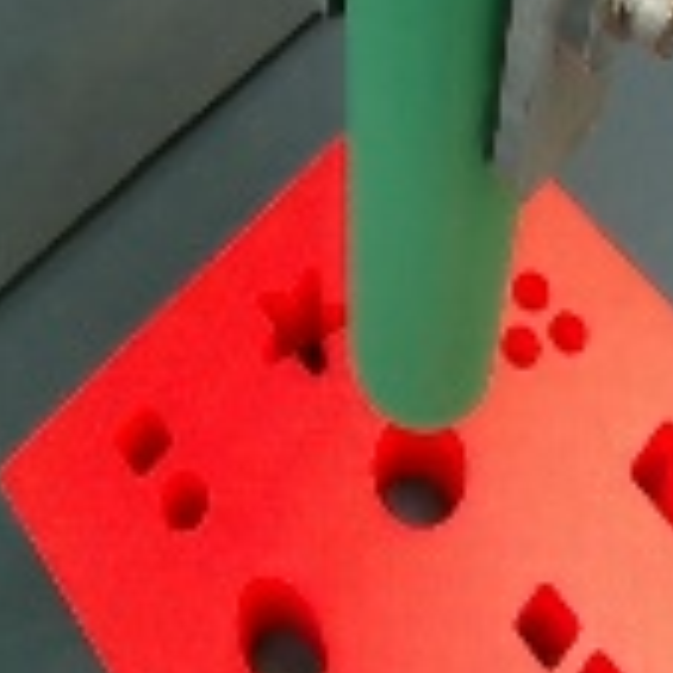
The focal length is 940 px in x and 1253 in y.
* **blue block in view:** NO
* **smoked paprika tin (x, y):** not visible
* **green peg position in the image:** column 437, row 92
